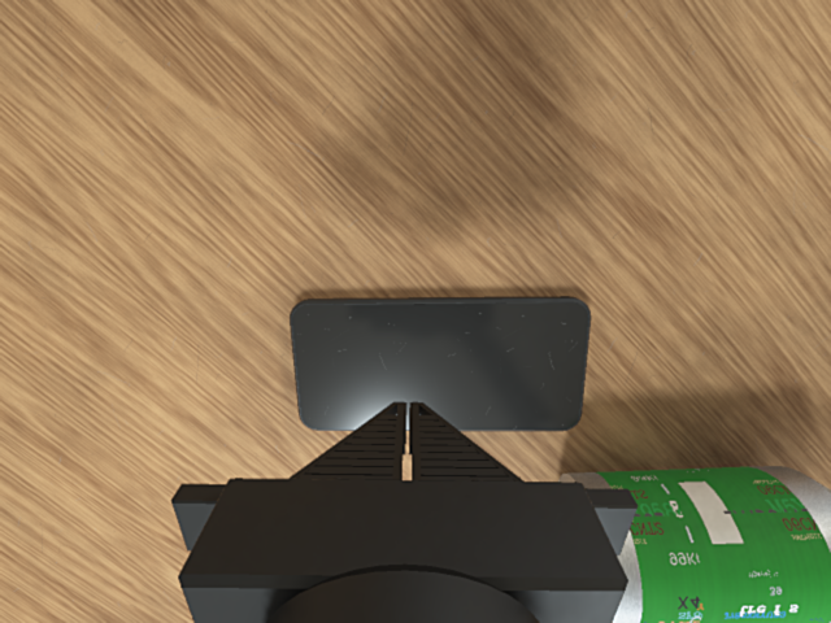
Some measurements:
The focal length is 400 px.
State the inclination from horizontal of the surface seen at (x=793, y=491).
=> 80°
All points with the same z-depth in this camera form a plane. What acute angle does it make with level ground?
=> 14°
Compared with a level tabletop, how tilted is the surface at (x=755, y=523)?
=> 57°
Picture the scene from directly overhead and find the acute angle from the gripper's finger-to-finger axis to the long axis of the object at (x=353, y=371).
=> 2°
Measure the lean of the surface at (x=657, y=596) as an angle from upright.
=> 79°
